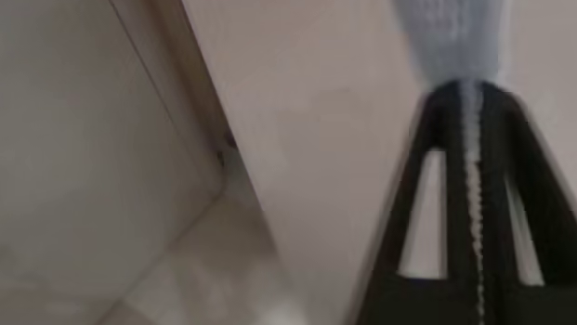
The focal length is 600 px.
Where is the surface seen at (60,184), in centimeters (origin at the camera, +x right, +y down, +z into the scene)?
(-28.9, 2.6, 84.9)

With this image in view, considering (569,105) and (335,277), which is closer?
(569,105)

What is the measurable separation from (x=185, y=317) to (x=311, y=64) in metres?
0.79

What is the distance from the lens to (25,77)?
2.410ft

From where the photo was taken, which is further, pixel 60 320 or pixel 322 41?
pixel 60 320

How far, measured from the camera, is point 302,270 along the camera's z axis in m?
0.70

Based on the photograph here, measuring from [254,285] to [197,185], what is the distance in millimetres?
199

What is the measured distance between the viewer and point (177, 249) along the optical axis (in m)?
1.11

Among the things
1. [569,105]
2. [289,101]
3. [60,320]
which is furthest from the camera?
[60,320]

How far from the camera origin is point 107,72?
81.8 centimetres

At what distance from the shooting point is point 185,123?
0.98 metres

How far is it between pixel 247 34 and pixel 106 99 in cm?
53.1

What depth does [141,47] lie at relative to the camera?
843mm

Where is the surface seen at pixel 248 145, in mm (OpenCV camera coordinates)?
(-30, -14, 483)

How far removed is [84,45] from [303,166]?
42.4cm

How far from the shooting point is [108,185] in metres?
0.92

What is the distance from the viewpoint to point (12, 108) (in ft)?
2.42

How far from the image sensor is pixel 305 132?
16.37 inches

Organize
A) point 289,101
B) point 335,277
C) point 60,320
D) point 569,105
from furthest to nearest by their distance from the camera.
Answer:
1. point 60,320
2. point 335,277
3. point 289,101
4. point 569,105

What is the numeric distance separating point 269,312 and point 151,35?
48.0 cm

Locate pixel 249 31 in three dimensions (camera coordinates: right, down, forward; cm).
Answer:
(-2.2, -7.5, 34.7)

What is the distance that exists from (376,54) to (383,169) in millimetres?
121
